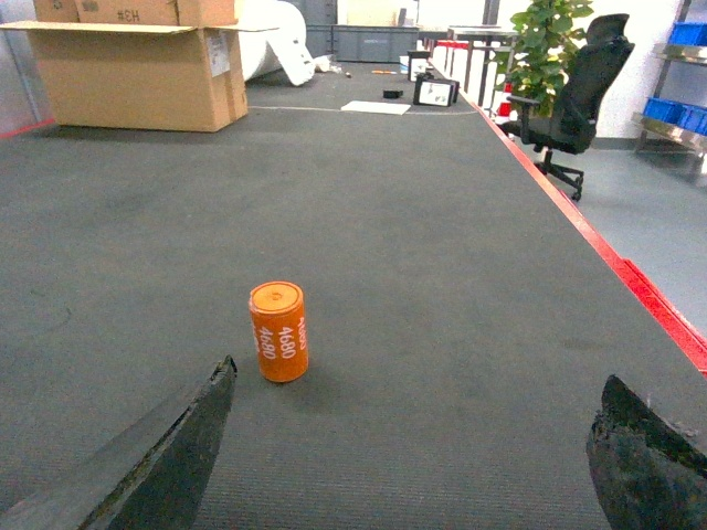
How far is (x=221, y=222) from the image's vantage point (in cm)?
69.9

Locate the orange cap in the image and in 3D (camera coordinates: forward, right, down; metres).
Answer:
[278, 332], at (0.369, -0.069, 0.048)

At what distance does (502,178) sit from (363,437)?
0.714 m

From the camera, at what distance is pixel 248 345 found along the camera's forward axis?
17.52 inches

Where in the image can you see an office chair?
(580, 93)

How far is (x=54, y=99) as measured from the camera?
117.2 cm

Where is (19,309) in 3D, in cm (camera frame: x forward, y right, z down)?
(48.7, -37.9, 3.8)

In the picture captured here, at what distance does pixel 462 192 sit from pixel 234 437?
0.639m

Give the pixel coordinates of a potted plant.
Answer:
(541, 50)

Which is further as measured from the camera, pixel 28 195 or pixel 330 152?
pixel 330 152

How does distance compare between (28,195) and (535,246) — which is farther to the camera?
(28,195)

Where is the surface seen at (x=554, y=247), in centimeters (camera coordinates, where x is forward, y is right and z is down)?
(65.3, 28.2, -4.0)

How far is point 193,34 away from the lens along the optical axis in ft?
3.466

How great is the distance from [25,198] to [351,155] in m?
0.637

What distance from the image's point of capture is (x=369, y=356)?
0.435 m

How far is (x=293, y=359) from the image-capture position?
39.1 cm

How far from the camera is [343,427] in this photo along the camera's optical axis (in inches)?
14.27

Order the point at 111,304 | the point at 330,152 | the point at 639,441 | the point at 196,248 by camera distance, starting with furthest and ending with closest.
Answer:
the point at 330,152
the point at 196,248
the point at 111,304
the point at 639,441

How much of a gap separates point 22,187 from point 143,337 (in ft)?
1.947

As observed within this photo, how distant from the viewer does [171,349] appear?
0.436 metres
